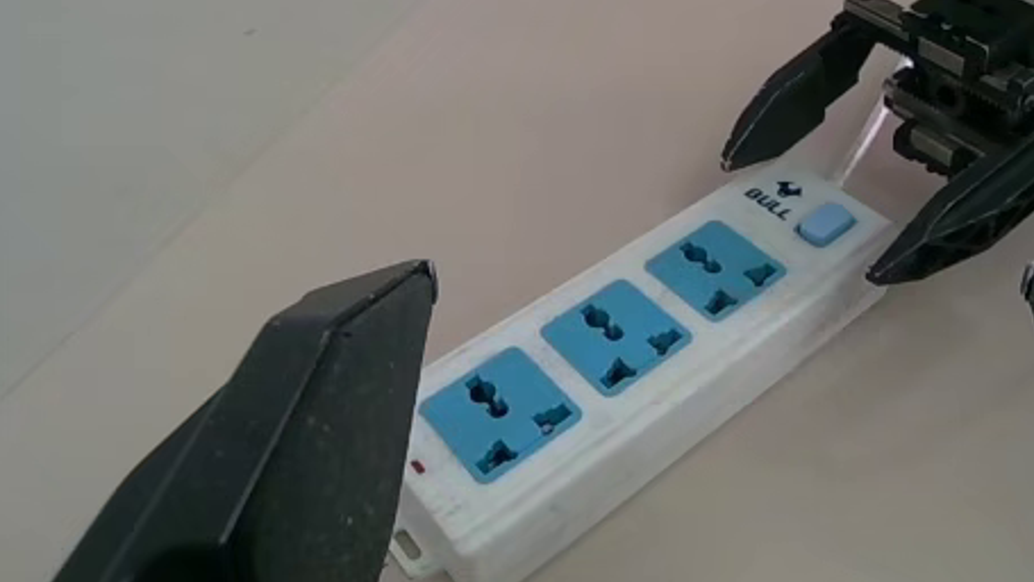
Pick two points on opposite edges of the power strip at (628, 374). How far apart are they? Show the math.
Real size ≈ 6.6 cm
Opposite edges: (559, 286), (687, 449)
Size in the image = sqrt((687 - 559)^2 + (449 - 286)^2) = 207 px
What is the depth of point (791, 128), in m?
0.351
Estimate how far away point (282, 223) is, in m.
0.365
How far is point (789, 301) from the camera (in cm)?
28.9
